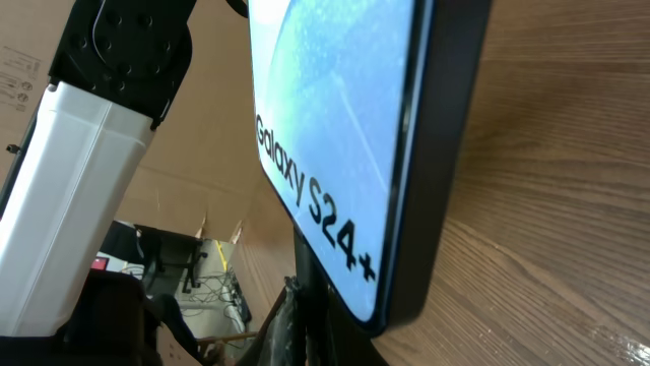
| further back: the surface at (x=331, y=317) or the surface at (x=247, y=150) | the surface at (x=247, y=150) |
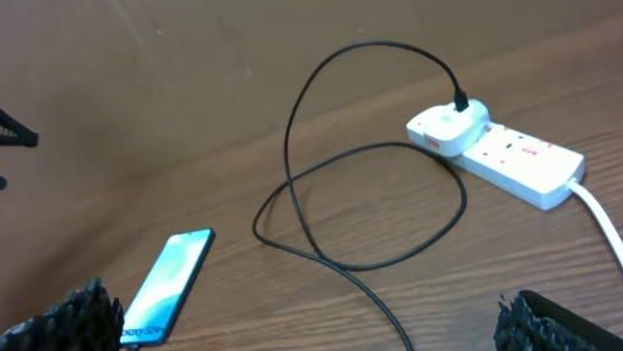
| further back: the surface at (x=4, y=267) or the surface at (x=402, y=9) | the surface at (x=4, y=267) |
